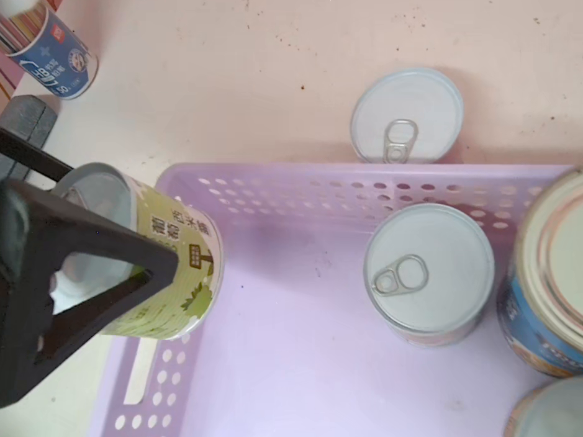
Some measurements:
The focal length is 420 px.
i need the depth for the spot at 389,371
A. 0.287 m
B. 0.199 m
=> A
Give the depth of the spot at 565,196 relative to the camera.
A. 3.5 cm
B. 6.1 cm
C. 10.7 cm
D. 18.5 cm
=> D
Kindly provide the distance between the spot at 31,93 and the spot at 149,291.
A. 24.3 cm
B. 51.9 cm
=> B
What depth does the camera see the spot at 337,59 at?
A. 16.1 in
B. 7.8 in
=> A
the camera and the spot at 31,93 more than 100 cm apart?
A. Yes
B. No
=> B
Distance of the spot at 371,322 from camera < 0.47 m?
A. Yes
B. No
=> A
